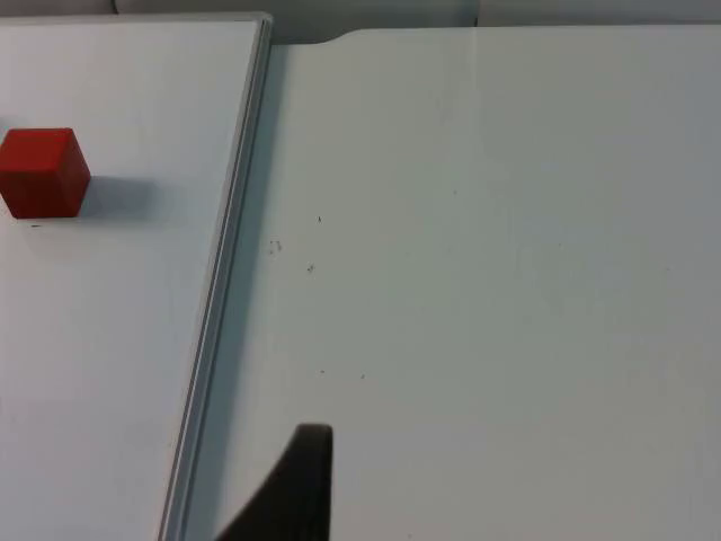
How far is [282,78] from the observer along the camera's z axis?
0.694m

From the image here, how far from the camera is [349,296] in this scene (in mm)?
503

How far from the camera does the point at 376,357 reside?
1.534ft

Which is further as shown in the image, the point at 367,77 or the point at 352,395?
the point at 367,77

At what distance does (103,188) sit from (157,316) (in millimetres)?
153

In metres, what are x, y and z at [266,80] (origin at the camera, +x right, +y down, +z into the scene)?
(-0.093, -0.210, 0.691)

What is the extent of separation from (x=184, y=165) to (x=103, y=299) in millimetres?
153

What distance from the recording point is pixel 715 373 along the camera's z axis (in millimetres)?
453

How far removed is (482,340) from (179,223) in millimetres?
255

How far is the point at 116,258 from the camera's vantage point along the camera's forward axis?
0.523 metres

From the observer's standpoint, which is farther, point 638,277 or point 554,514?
point 638,277

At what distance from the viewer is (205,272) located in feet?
1.686

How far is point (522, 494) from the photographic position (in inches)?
15.86

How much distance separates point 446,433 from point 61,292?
0.294 metres

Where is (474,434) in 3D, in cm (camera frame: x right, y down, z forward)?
(7.2, 9.0, 42.9)

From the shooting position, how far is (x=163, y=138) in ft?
2.030

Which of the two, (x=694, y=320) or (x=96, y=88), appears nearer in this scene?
(x=694, y=320)
